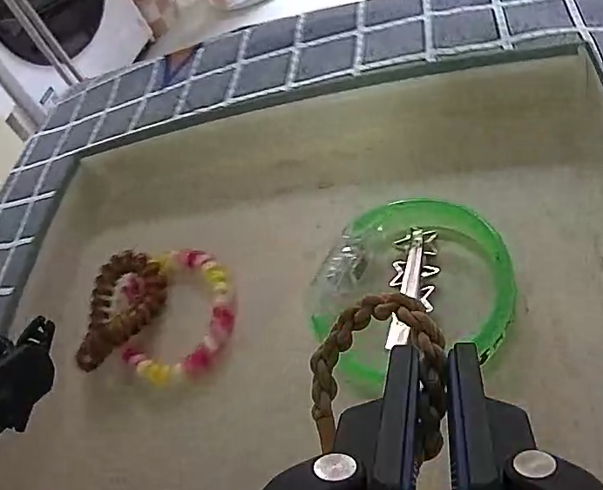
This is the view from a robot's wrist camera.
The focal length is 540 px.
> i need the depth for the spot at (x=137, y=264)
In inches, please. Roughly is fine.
About 10 inches from the camera.
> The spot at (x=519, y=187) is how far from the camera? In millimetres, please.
Approximately 205 millimetres.
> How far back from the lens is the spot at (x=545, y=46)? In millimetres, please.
It's roughly 199 millimetres from the lens.
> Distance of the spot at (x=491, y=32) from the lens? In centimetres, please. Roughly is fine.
I'd estimate 27 centimetres.
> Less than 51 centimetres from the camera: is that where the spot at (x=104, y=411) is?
yes
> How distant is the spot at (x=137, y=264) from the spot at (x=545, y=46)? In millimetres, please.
That's roughly 209 millimetres.
